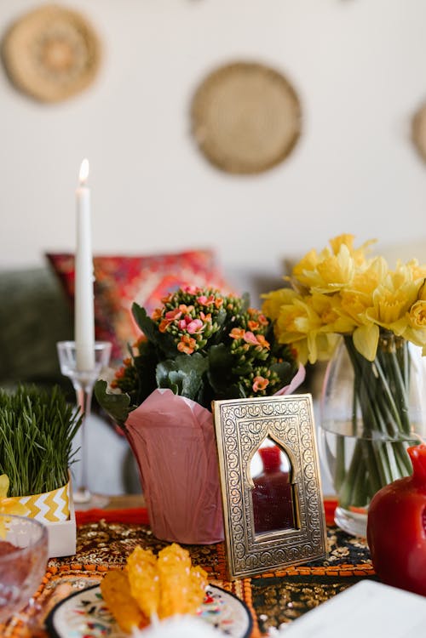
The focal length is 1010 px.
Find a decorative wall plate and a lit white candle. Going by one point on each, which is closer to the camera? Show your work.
Decorative wall plate: at (245, 117), depth ≈ 282.0 cm
Lit white candle: at (84, 278), depth ≈ 130.8 cm
Compare the depths: 130.8 < 282.0
Answer: lit white candle
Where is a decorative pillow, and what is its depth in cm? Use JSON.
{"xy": [135, 287], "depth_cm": 221.5}
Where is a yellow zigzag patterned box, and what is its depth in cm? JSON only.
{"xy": [48, 505], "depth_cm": 112.1}
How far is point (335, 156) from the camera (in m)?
2.866
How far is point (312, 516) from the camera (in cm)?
112.4
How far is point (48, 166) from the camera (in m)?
2.699
